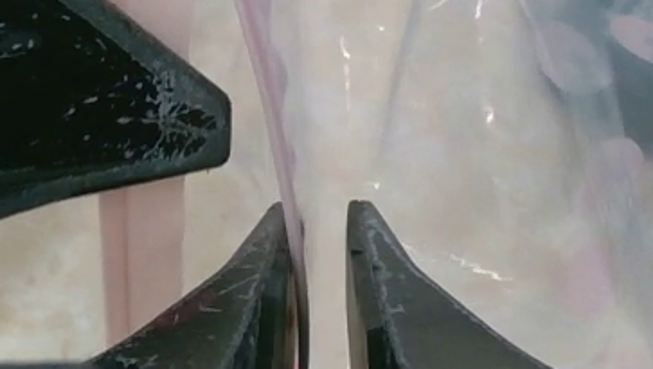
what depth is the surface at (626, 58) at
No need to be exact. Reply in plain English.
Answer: In this image, the depth of the surface at (626, 58) is roughly 37 centimetres.
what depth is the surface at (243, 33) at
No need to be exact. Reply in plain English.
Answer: In this image, the depth of the surface at (243, 33) is roughly 40 centimetres.
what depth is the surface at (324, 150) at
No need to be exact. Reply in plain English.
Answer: In this image, the depth of the surface at (324, 150) is roughly 38 centimetres.
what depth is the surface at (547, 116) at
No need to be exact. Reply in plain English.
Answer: In this image, the depth of the surface at (547, 116) is roughly 38 centimetres.
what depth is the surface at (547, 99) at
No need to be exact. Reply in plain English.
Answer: In this image, the depth of the surface at (547, 99) is roughly 39 centimetres.
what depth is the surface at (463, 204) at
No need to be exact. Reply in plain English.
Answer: In this image, the depth of the surface at (463, 204) is roughly 37 centimetres.
